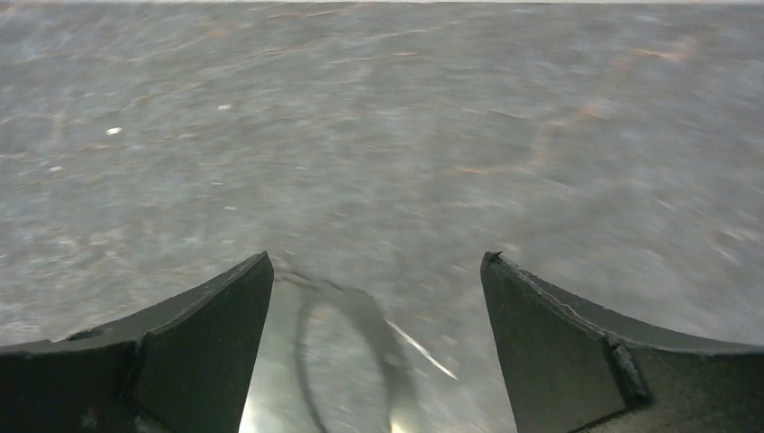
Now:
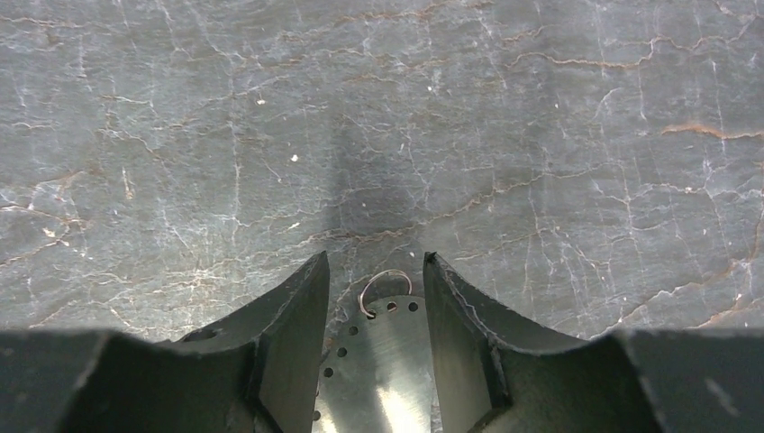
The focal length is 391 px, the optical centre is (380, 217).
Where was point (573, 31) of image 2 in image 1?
[397, 134]
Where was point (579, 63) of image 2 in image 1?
[402, 149]
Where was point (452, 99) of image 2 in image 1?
[329, 173]
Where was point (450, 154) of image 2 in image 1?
[327, 201]
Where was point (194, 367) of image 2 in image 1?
on the gripper
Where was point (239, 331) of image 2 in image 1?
on the gripper
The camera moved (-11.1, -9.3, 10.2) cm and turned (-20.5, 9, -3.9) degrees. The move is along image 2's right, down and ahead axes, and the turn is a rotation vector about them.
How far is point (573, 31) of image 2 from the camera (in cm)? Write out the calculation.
Same point in image 1: (397, 134)
Lens distortion: small
Without the rotation = (397, 134) rotated by (20.5, -9, 3.9) degrees = (344, -34)
Shift in x = 344 - 573 = -229 px
Pixels from centre = 344 - 380 = -36 px
Depth = (focal length × move right - pixels from centre × move ahead) / shift = (391 × (-11.1) - (-36) × 10.2) / (-229) = (-4340.1 - (-367.2)) / (-229) = -3972.9 / (-229) = 17.3 cm
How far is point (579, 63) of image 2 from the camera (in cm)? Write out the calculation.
Same point in image 1: (402, 149)
Lens distortion: small
Without the rotation = (402, 149) rotated by (20.5, -9, 3.9) degrees = (349, -13)
Shift in x = 349 - 579 = -230 px
Pixels from centre = 349 - 380 = -31 px
Depth = (focal length × move right - pixels from centre × move ahead) / shift = (391 × (-11.1) - (-31) × 10.2) / (-230) = (-4340.1 - (-316.2)) / (-230) = -4023.9 / (-230) = 17.5 cm
